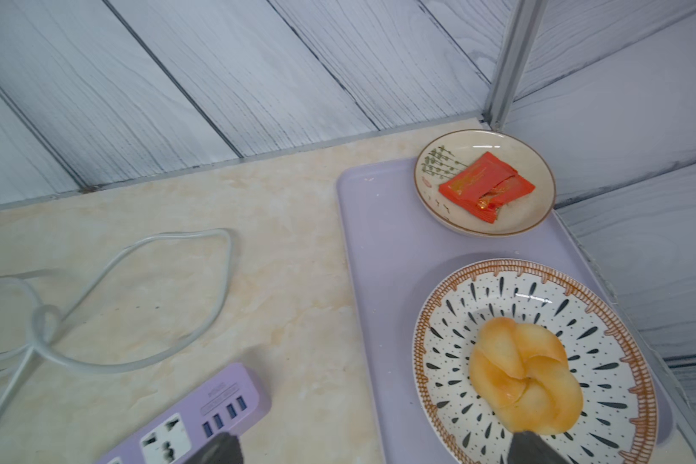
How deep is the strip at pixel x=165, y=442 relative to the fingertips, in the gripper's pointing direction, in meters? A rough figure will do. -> Approx. 0.08 m.
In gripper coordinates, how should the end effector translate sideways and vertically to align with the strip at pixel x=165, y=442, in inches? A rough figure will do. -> 7 in left, 5 in down.
